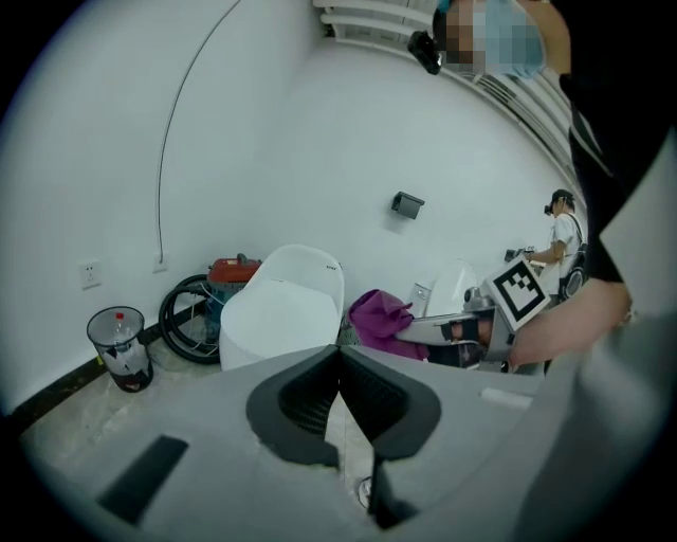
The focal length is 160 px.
Out of point x=404, y=256 and the toilet @ x=277, y=312, which is closer in?
A. the toilet @ x=277, y=312 B. point x=404, y=256

A

Out of point x=340, y=301 and point x=408, y=156, which is closer in?
A. point x=408, y=156 B. point x=340, y=301

B

what is distance between point x=422, y=274 and the toilet @ x=277, y=312
A. 0.992 metres B. 1.473 metres

A

